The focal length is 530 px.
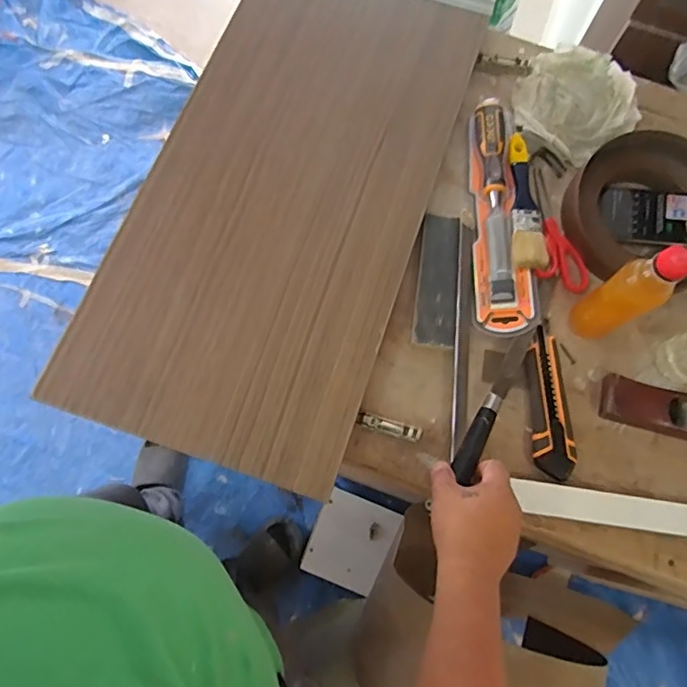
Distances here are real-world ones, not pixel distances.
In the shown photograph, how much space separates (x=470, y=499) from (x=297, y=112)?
514mm

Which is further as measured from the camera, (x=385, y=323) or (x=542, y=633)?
(x=542, y=633)

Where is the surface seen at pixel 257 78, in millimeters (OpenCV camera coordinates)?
(-115, -353, 708)

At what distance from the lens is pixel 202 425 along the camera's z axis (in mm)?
579

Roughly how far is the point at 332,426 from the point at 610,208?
1.523 feet

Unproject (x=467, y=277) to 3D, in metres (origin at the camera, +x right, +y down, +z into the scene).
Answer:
(0.152, -0.082, 0.652)

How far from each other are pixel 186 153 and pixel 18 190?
3.556ft

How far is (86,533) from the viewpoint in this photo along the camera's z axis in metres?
0.319

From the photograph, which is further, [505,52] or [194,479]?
[194,479]

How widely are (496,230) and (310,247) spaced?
0.230 m

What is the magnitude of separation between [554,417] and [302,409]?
288mm

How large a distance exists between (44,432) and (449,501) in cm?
118.9

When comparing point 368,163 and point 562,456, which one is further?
point 368,163

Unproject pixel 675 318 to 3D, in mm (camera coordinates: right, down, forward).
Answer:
(423, -32, 677)

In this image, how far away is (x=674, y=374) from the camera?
0.643 metres

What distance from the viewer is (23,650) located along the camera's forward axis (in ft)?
0.753

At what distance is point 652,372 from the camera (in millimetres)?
653

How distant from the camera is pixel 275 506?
129.8 centimetres

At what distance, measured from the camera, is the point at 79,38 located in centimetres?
163.5

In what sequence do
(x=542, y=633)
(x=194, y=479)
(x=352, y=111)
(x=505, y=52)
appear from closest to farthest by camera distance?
(x=352, y=111), (x=505, y=52), (x=542, y=633), (x=194, y=479)

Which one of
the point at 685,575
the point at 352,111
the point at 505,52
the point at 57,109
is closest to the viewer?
the point at 685,575

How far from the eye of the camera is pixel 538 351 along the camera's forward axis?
25.10 inches

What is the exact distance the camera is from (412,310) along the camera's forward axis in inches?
25.05
